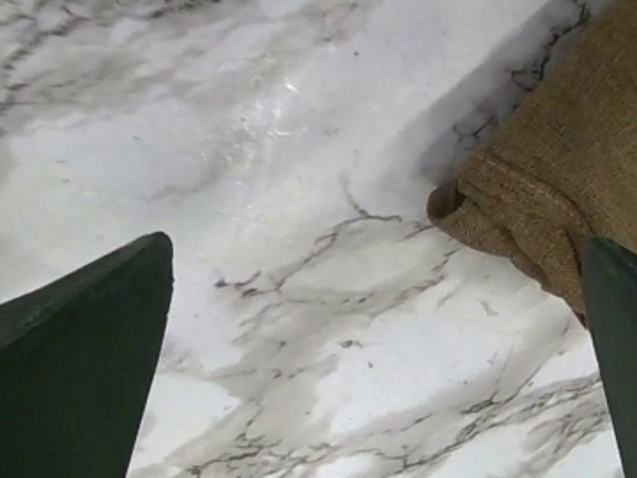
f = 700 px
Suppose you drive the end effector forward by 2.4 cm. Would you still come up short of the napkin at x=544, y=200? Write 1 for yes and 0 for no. 1
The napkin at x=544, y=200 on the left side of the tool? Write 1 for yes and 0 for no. 0
